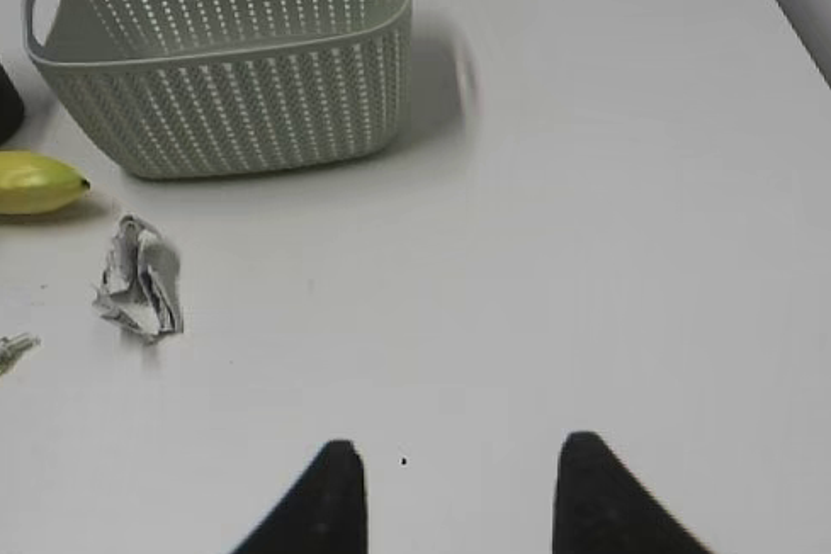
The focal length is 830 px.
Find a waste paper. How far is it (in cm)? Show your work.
Location: (138, 277)
Edge pixels: (102, 268), (178, 289)
Apparent size = √((178 - 102)² + (289 - 268)²) = 79 px
Actual size ≈ 4.1 cm
Depth = focal length · actual size / apparent size = 830 · 4.1 / 79 = 43.1 cm
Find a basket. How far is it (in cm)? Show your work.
Location: (228, 55)
Edge pixels: (36, 67), (412, 67)
Apparent size = 412 - 36 = 376 px
Actual size ≈ 19.1 cm
Depth = focal length · actual size / apparent size = 830 · 19.1 / 376 = 42.2 cm
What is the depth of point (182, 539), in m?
0.356
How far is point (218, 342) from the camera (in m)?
0.419
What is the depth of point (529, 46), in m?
0.549
